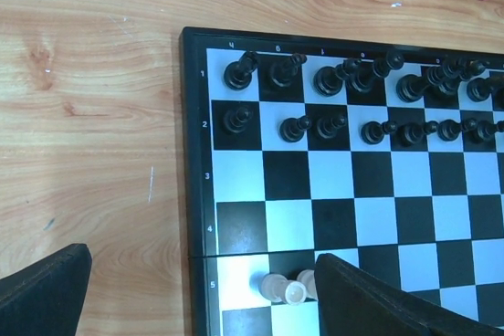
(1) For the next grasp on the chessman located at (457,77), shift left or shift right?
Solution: Right
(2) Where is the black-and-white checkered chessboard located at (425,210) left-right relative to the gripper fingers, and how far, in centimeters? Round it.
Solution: 15cm right
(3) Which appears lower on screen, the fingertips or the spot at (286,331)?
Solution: The spot at (286,331)
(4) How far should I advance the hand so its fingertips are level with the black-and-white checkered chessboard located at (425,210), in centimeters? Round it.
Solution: Around 10cm
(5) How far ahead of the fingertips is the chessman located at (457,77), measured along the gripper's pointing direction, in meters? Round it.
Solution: Around 0.16m
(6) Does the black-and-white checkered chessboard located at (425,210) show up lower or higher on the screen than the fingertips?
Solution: Higher
